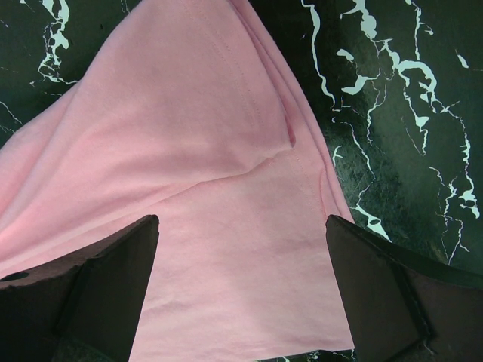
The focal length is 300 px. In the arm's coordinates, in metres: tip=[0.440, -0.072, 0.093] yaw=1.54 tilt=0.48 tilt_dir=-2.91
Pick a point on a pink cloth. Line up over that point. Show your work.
Pink cloth: pixel (189, 150)
Going straight down, the gripper lands at: (256, 167)
Offset right in the picture ≈ -0.049 m
Offset up in the picture ≈ 0.014 m
Picture right, in the arm's axes = (cos(yaw), sin(yaw)) = (cos(1.54), sin(1.54)) = (0.031, 1.000)
Picture up, in the arm's axes = (-sin(yaw), cos(yaw)) = (-1.000, 0.031)
Move = offset right · picture right + offset up · picture up = -0.049 · (0.031, 1.000) + 0.014 · (-1.000, 0.031) = (-0.016, -0.049) m
New position = tip + move = (0.440, -0.072) + (-0.016, -0.049) = (0.424, -0.121) m
Length of the move = √((-0.016)² + (-0.049)²) = 0.052 m
Lined up before the move (within 0.02 m)? 0.052 ≥ 0.02, so no
